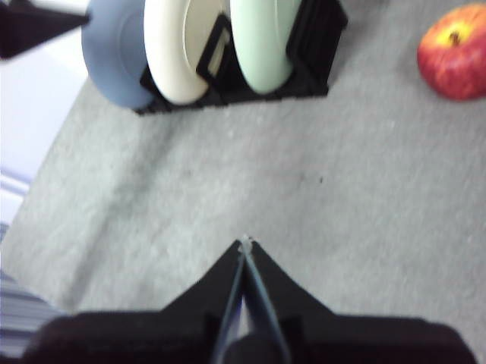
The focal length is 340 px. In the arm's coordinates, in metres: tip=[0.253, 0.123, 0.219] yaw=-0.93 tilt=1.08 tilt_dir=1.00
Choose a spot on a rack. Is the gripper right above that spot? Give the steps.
Rack: at (228, 68)
Going straight down, the gripper lands at: (389, 335)
Error right in the picture ≈ -0.144 m
Error up in the picture ≈ 0.388 m
Picture right, in the arm's axes = (cos(yaw), sin(yaw)) = (cos(-0.93), sin(-0.93)) = (0.598, -0.802)
Picture up, in the arm's axes = (-sin(yaw), cos(yaw)) = (0.802, 0.598)
Move = error right * picture right + error up * picture up = -0.144 * (0.598, -0.802) + 0.388 * (0.802, 0.598) = (0.225, 0.348) m
Target = tip + move = (0.253, 0.123) + (0.225, 0.348) = (0.478, 0.471) m
Length of the move = sqrt(0.225^2 + 0.348^2) = 0.414 m
Lined up (within 0.02 m)? 0.414 >= 0.02, so no
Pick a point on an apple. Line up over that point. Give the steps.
Apple: at (456, 48)
Going straight down, the gripper lands at: (389, 335)
Error right in the picture ≈ 0.116 m
Error up in the picture ≈ 0.191 m
Picture right, in the arm's axes = (cos(yaw), sin(yaw)) = (cos(-0.93), sin(-0.93)) = (0.598, -0.802)
Picture up, in the arm's axes = (-sin(yaw), cos(yaw)) = (0.802, 0.598)
Move = error right * picture right + error up * picture up = 0.116 * (0.598, -0.802) + 0.191 * (0.802, 0.598) = (0.223, 0.021) m
Target = tip + move = (0.253, 0.123) + (0.223, 0.021) = (0.476, 0.144) m
Length of the move = sqrt(0.223^2 + 0.021^2) = 0.224 m
Already lined up (within 0.02 m)? 0.224 >= 0.02, so no
